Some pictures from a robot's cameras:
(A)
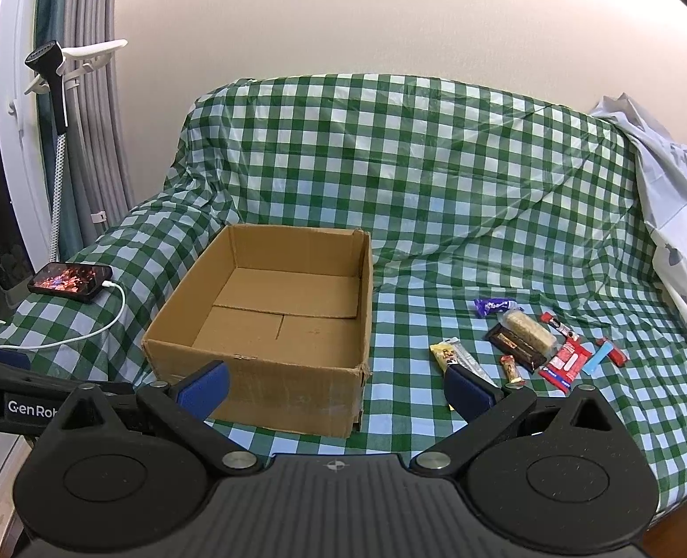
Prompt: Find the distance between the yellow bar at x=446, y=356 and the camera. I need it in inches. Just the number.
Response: 19.1

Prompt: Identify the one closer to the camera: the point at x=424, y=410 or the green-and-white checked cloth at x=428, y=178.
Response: point at x=424, y=410

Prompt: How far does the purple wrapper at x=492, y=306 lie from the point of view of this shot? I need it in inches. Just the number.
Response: 23.4

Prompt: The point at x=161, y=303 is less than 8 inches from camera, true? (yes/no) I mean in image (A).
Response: No

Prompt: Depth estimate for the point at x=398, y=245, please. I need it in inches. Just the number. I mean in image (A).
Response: 27.9

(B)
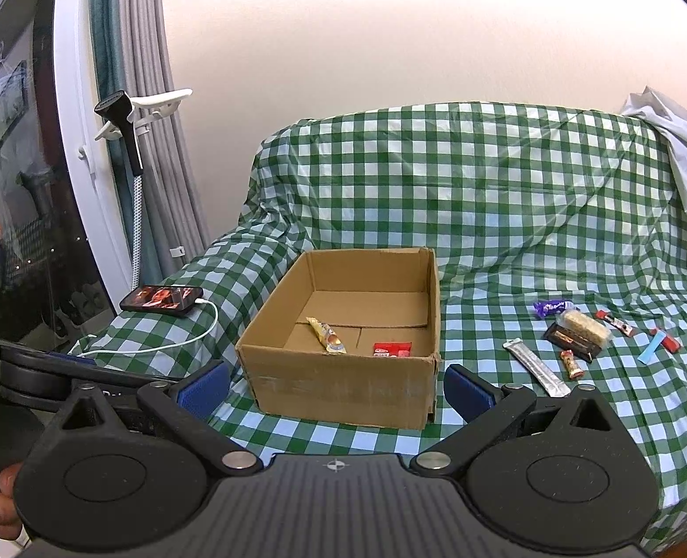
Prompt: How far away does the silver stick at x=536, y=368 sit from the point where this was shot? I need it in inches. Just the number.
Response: 18.5

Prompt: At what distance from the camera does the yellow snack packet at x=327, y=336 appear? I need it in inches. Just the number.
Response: 22.3

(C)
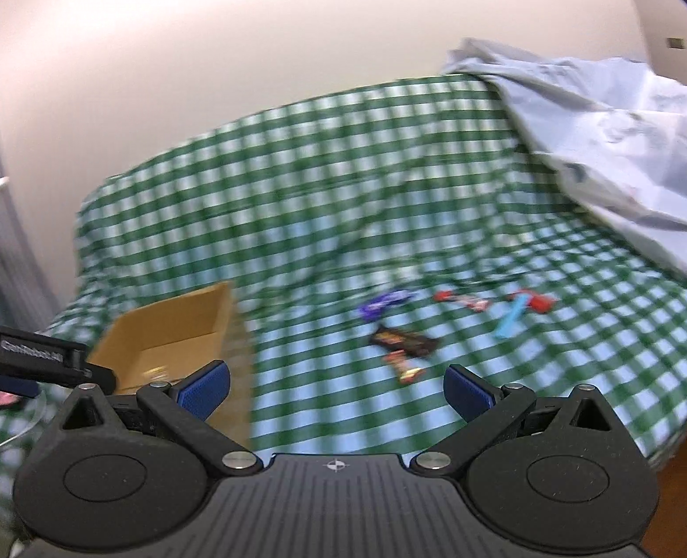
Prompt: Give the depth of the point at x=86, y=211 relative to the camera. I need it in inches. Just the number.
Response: 26.7

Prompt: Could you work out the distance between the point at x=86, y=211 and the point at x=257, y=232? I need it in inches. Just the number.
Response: 19.9

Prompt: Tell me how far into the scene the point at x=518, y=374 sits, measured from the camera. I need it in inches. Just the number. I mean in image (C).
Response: 16.0

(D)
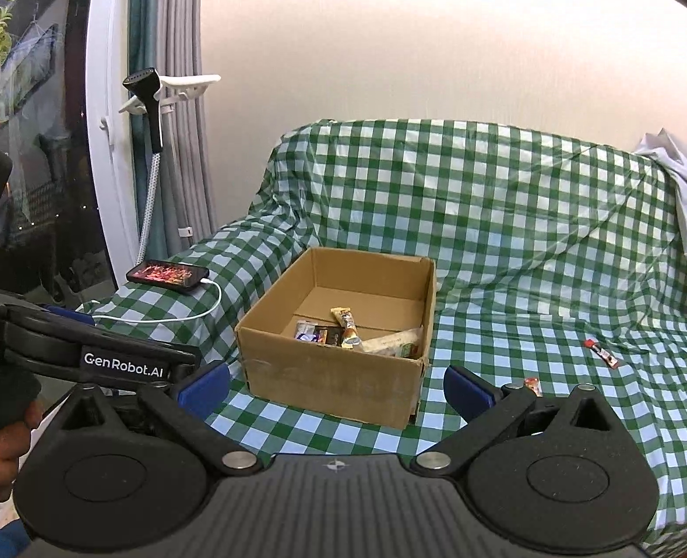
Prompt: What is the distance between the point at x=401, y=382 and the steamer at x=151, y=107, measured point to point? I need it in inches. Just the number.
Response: 36.3

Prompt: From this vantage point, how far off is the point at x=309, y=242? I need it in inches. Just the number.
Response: 33.7

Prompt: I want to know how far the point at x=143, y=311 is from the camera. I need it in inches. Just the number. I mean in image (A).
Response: 18.2

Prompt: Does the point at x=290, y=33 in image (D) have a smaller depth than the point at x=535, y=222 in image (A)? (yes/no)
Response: No

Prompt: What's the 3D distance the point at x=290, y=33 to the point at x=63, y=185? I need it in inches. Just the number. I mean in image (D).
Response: 44.3

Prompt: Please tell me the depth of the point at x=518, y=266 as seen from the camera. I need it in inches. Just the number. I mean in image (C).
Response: 25.0

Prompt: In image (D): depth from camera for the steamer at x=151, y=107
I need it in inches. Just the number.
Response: 28.3

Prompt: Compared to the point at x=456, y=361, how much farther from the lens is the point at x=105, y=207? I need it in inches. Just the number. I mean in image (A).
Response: 14.6

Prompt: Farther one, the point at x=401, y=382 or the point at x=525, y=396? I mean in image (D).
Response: point at x=401, y=382

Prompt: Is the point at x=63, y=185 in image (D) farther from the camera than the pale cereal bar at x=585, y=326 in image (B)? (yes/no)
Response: Yes

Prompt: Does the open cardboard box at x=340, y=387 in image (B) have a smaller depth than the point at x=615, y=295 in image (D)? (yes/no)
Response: Yes

